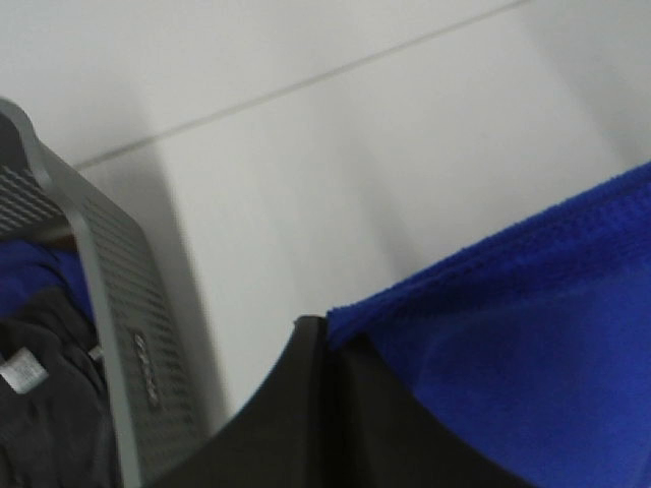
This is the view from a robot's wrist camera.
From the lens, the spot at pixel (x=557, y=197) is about 18.7 in away.
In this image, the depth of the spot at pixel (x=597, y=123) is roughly 19.8 in.
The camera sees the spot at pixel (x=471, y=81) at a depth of 20.7 in.
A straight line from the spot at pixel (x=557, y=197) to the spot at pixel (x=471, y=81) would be 5.9 in long.
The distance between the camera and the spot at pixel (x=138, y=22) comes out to 23.2 in.
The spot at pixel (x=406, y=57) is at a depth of 21.4 in.
